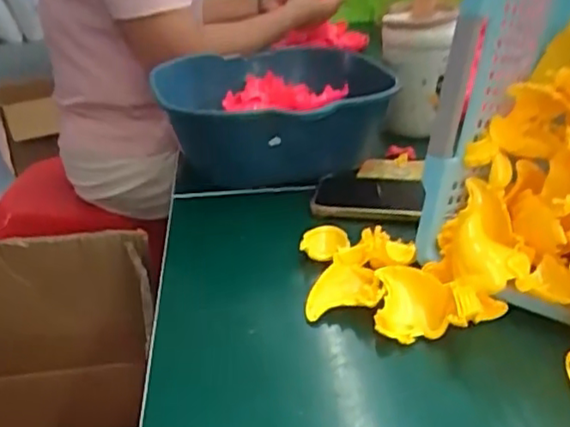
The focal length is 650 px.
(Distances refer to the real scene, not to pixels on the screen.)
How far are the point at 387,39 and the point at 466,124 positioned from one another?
9.82 inches

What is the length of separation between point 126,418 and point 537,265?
1.518ft

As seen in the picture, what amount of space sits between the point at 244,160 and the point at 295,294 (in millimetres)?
201

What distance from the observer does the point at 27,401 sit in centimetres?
70.0

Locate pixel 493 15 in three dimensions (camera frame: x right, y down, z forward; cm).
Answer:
(13.7, -13.1, 43.1)

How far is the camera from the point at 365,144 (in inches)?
25.68

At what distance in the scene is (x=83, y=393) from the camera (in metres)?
0.71

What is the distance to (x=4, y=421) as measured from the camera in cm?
68.4

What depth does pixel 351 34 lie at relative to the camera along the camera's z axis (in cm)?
113.7

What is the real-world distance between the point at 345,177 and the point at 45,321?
355mm

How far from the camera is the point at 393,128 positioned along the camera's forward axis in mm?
724

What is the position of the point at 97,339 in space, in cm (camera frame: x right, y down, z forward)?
(-20.6, 13.9, 70.6)

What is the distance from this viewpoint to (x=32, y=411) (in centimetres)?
69.5

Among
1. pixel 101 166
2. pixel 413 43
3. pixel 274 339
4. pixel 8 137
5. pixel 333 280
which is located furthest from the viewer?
pixel 8 137

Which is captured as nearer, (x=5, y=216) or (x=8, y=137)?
(x=5, y=216)

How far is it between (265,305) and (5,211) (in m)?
0.92

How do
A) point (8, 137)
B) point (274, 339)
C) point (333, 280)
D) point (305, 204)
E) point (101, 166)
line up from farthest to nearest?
point (8, 137) → point (101, 166) → point (305, 204) → point (333, 280) → point (274, 339)

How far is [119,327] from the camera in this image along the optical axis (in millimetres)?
696

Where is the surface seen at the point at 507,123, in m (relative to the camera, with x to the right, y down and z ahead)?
(0.166, -0.068, 0.488)

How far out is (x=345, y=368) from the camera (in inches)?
16.27

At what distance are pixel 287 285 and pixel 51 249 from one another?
0.884 ft

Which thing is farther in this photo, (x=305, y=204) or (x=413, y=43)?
(x=413, y=43)

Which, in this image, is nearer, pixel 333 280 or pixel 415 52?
pixel 333 280
